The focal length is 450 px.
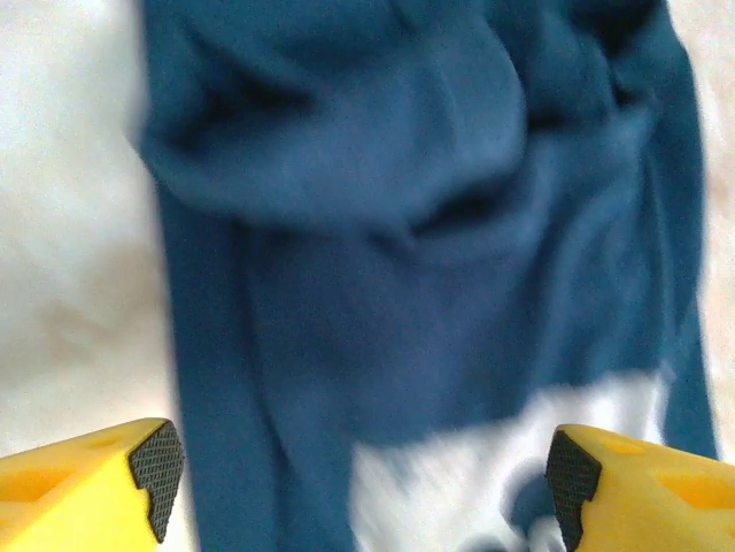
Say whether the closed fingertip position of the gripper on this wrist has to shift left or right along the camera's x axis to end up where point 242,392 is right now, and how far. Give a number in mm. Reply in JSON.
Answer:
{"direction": "left", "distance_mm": 40}

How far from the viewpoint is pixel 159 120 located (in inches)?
5.67

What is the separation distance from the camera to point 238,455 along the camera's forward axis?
0.488 ft

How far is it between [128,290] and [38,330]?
2.7 centimetres

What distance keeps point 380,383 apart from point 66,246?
0.11m

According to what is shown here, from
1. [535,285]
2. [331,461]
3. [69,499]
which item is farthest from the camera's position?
[535,285]

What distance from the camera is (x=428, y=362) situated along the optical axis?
17.4cm

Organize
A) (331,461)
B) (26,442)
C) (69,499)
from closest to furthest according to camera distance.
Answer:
(69,499), (26,442), (331,461)

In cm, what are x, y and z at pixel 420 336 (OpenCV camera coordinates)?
(2.3, 2.1, 17.1)

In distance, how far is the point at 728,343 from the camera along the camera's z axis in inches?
10.67

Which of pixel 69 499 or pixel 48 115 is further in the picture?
pixel 48 115

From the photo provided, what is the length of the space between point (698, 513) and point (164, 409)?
14.1cm

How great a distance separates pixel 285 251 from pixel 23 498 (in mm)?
97

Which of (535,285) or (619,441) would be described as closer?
(619,441)

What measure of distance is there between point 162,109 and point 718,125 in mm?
317

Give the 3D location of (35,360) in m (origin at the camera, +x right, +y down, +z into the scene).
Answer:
(-0.098, 0.024, 0.135)

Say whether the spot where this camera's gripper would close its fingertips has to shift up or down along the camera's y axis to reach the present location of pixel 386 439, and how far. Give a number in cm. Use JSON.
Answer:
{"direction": "down", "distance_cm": 2.7}

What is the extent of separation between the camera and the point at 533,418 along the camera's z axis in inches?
7.75

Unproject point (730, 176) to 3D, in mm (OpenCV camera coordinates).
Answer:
(232, -65, 280)

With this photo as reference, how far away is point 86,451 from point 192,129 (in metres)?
0.11

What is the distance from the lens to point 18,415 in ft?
0.43

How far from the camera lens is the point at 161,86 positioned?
145mm

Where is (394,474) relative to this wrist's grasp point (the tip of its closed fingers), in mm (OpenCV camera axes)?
(13, 41, 81)

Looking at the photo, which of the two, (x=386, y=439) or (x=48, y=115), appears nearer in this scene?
(x=48, y=115)

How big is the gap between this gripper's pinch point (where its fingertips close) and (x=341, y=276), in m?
0.07

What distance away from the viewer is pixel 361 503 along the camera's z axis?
6.61 inches

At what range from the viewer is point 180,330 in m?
0.15
